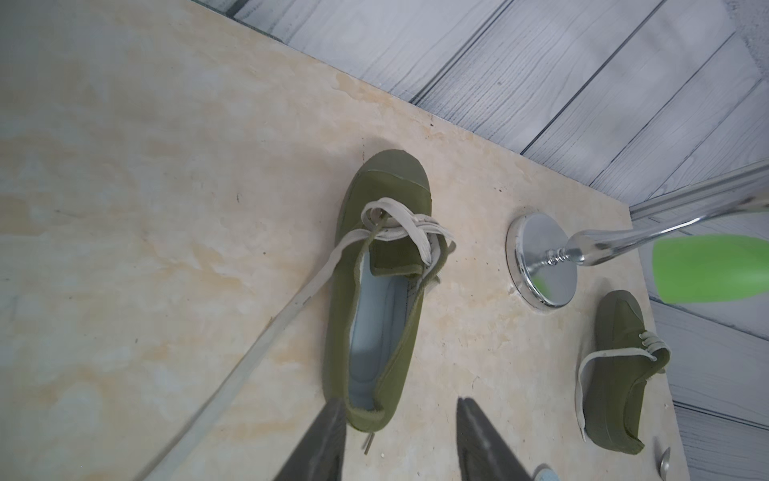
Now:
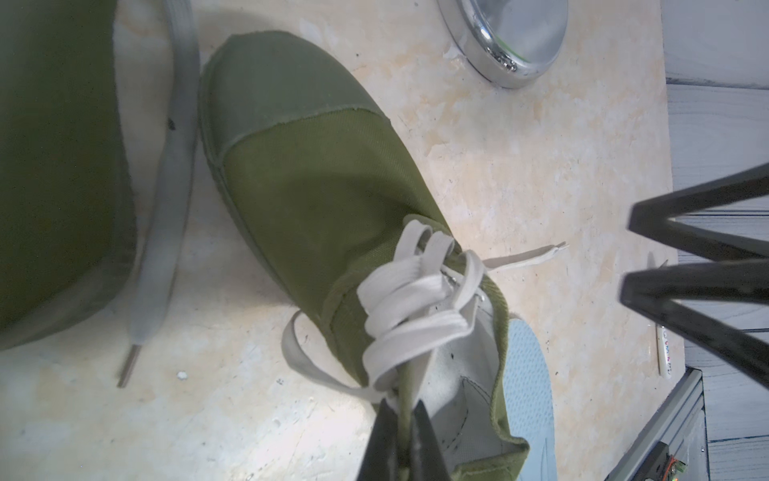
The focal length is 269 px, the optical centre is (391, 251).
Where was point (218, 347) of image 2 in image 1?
[399, 444]
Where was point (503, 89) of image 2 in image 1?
[540, 310]
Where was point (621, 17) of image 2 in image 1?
[611, 264]
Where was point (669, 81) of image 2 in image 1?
[654, 301]
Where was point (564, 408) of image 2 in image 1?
out of view
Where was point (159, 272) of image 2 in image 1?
hidden
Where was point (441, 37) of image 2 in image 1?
[509, 284]
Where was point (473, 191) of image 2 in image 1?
[523, 372]
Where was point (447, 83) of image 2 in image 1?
[511, 308]
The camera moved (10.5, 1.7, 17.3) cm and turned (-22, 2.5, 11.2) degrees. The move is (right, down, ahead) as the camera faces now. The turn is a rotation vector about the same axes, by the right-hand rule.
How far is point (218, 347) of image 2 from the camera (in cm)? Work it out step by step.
Match in image 1: (399, 444)
Lens distortion: small, but non-square pixels can throw off triangulation
Depth by eye ≈ 13.5 cm
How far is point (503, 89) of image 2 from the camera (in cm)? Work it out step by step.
Match in image 1: (540, 310)
Lens distortion: small, but non-square pixels can throw off triangulation
Depth by eye ≈ 24.0 cm
